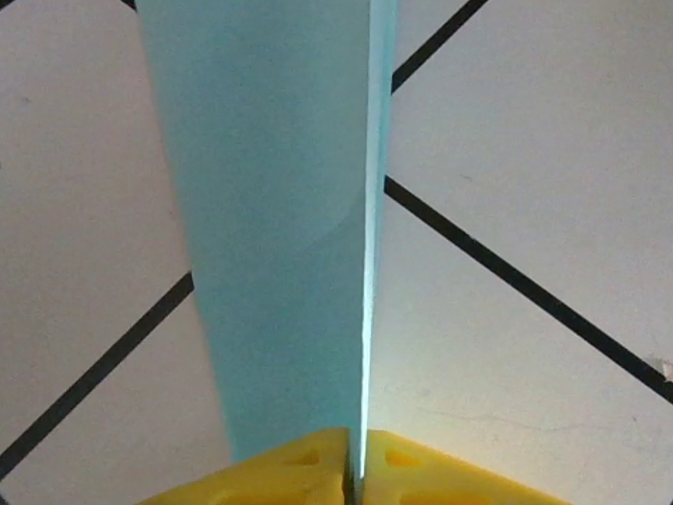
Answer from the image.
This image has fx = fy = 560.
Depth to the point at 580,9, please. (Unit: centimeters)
Roughly 14.6 centimeters from the viewpoint.
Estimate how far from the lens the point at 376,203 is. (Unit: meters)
0.125 meters, roughly.
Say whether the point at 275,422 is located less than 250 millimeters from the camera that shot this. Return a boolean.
true
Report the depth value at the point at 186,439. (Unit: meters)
It's about 0.107 meters away.
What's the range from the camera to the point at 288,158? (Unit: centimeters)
Close to 13.0 centimeters.
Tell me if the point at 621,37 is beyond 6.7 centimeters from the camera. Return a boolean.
true
